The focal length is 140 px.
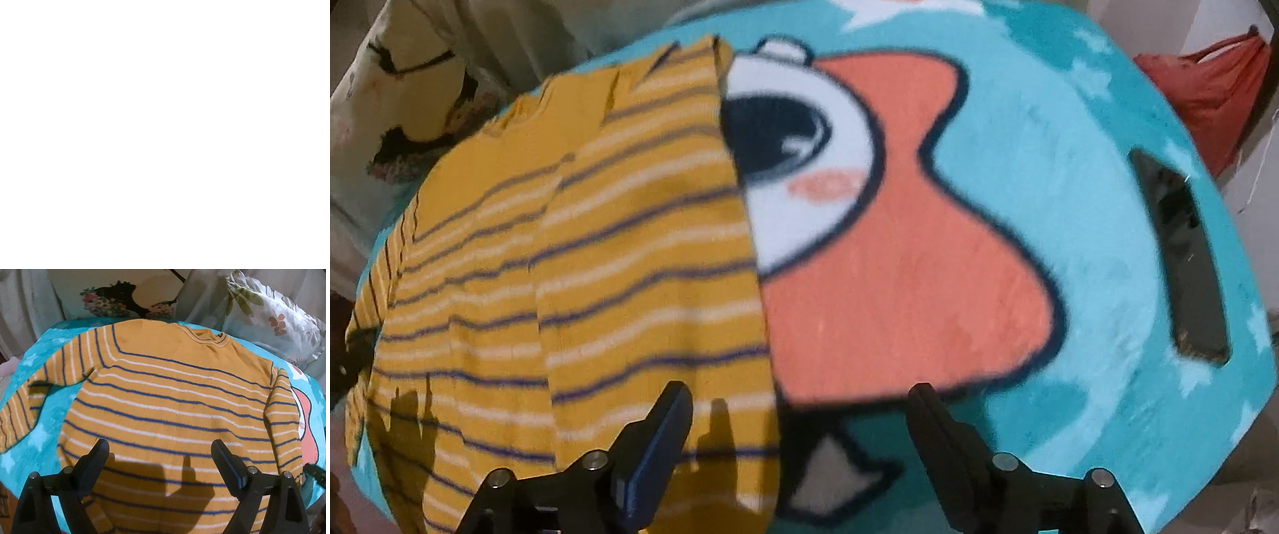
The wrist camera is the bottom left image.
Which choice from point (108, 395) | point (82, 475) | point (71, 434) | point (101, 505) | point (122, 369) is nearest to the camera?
point (82, 475)

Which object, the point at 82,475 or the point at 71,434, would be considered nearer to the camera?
the point at 82,475

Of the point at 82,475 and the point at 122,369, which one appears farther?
the point at 122,369

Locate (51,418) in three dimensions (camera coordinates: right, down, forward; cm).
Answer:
(-20.0, 2.9, 19.0)

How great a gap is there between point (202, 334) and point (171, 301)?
0.12 meters

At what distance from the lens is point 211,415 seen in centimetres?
20.9

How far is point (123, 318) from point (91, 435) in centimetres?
30.4

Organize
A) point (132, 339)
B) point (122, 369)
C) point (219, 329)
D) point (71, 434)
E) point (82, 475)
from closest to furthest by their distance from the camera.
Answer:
point (82, 475) → point (71, 434) → point (122, 369) → point (132, 339) → point (219, 329)

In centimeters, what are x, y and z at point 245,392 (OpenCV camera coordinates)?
(16.4, -1.7, 24.4)

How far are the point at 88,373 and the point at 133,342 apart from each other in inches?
4.34

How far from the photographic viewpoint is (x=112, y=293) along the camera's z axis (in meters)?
0.23

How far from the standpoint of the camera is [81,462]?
0.07 m

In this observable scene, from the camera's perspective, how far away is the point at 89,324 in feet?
1.01

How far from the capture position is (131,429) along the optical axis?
189 mm

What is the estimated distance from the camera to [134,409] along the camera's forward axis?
0.20 metres

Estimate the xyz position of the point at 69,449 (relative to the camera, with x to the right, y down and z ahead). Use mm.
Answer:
(-133, 67, 158)

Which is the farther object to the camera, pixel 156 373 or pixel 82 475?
pixel 156 373

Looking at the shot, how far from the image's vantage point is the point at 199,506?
0.14 m

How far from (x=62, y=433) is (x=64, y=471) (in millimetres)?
132

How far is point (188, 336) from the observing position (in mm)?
292

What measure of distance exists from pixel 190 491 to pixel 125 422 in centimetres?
13.0

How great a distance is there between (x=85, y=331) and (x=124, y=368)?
20.0 cm

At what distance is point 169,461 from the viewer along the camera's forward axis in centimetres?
17.2
